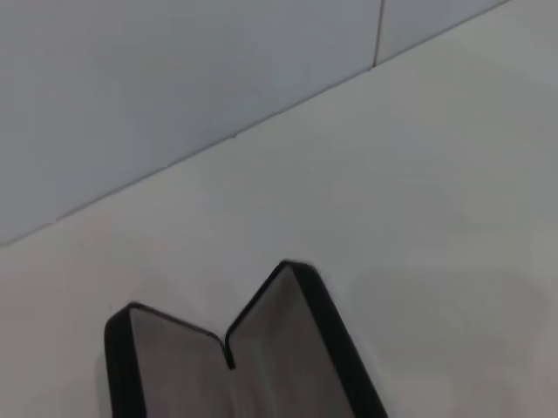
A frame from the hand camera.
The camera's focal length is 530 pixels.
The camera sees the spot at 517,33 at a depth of 0.444 meters.
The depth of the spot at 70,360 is 0.261 meters.
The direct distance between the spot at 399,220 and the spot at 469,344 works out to 0.082 meters.
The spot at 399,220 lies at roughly 0.315 meters from the camera.
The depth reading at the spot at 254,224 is 0.315 meters.
